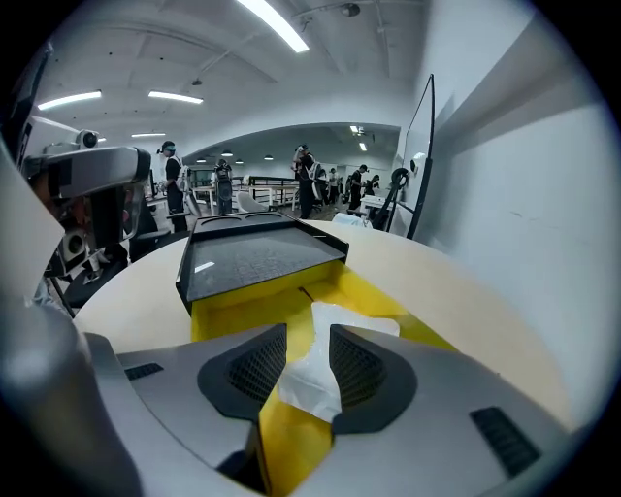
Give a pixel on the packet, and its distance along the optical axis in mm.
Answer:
(311,383), 100 mm

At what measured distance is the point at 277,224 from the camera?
0.281 meters

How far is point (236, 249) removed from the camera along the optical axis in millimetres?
191

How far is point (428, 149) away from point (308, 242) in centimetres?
94.6

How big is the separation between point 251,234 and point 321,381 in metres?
0.234

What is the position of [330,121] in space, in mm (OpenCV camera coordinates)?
(412, -2551, 2321)

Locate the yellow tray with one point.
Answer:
[243, 301]

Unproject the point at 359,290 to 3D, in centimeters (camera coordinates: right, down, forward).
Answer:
(6.9, 5.6, 19.3)

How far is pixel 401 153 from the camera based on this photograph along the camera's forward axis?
205.3 cm

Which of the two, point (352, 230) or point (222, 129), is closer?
point (352, 230)

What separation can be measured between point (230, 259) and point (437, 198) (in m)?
1.605

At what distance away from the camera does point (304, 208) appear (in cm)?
377.1

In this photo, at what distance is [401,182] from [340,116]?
2.159 m

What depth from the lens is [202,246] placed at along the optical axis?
188mm

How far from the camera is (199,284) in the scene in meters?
0.121

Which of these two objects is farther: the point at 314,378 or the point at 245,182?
the point at 245,182

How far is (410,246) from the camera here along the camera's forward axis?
48.3 centimetres

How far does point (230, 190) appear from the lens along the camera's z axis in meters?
2.973

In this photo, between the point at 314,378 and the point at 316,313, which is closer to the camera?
the point at 314,378
